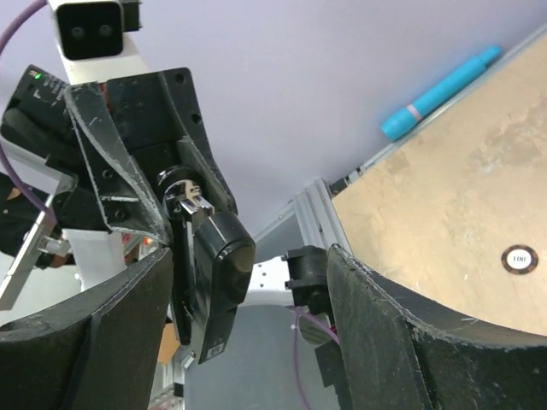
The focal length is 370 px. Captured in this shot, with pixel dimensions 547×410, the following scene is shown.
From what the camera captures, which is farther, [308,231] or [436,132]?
[308,231]

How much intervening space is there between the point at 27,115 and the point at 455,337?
338mm

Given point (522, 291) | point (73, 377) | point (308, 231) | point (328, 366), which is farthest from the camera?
point (308, 231)

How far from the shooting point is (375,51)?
2.146 feet

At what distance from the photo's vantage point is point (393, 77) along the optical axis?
692 millimetres

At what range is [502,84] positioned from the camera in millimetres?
630

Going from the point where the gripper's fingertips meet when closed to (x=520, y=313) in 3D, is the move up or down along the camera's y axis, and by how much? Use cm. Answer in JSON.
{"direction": "down", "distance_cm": 10.4}

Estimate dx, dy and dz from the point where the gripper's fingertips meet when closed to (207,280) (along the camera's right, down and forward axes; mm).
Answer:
(-25, 12, 50)

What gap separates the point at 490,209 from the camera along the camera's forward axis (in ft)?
1.806

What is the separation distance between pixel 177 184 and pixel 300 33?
1.574 feet

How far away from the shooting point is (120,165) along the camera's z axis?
223 millimetres

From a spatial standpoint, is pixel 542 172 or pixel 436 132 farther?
pixel 436 132

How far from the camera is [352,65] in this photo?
2.179 feet

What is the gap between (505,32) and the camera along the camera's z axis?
0.665 meters

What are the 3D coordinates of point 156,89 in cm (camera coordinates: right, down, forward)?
(-8.6, -8.5, 26.7)

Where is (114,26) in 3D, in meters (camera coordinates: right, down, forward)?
(-0.108, -0.121, 0.245)

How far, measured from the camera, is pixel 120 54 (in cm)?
26.5

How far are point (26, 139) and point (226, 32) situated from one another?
1.269 ft

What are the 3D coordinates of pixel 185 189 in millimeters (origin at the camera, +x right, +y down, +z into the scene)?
(-55, -10, 231)

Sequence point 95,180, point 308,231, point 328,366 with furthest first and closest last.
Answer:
point 308,231
point 328,366
point 95,180

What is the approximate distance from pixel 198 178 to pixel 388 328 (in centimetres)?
17.7

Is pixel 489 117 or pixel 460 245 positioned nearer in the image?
pixel 460 245

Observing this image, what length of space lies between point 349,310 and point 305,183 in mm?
732

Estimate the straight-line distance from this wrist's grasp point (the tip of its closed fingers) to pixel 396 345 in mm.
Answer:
78

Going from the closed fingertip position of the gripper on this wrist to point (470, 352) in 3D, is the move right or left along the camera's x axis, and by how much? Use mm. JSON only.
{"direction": "right", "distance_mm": 39}

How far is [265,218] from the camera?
901mm

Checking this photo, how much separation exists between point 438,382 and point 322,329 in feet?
2.003
